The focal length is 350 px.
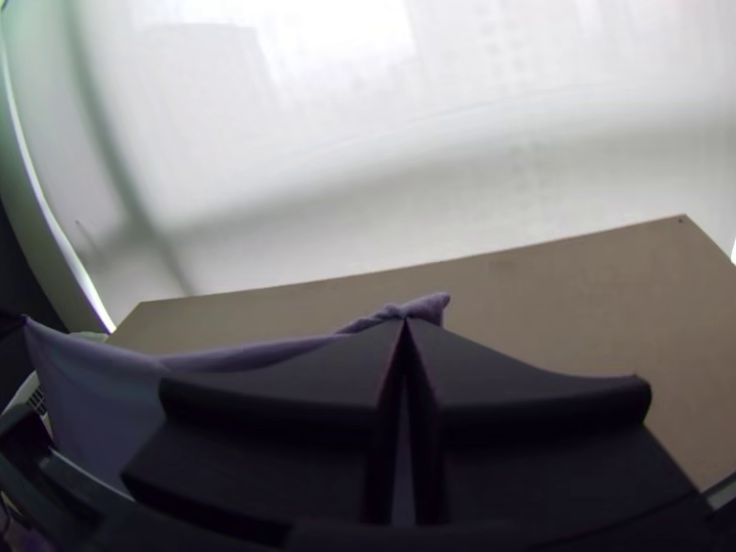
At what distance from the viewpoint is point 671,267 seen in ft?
1.033

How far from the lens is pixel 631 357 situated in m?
0.260

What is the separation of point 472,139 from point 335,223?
27.7 centimetres

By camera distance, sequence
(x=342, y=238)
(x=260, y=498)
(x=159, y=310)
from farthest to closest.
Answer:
1. (x=159, y=310)
2. (x=342, y=238)
3. (x=260, y=498)

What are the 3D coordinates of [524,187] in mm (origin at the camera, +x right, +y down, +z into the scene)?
(251, -139, 511)

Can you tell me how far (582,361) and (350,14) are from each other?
0.538 metres

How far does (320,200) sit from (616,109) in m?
0.525

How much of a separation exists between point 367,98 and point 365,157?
0.097 metres

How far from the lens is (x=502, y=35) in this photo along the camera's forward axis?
0.385 m

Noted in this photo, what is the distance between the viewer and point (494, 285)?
432 mm

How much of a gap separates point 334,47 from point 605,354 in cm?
53.4

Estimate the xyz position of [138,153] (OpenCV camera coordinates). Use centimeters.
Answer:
(-51.8, -24.7, 62.2)

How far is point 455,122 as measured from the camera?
18.77 inches

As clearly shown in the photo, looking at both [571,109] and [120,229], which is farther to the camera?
[120,229]

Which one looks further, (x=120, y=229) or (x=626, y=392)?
(x=120, y=229)

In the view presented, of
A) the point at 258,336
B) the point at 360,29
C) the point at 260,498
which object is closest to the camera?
the point at 260,498

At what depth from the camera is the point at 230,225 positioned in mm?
674

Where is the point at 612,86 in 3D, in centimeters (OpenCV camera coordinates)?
(37.1, -28.3, 38.2)

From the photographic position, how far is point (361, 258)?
650 millimetres

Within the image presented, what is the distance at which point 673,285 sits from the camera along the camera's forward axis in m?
0.293

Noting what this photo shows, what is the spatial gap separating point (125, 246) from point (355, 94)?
2.456 feet

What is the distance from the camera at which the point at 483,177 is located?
517mm

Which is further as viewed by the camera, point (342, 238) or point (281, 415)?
point (342, 238)
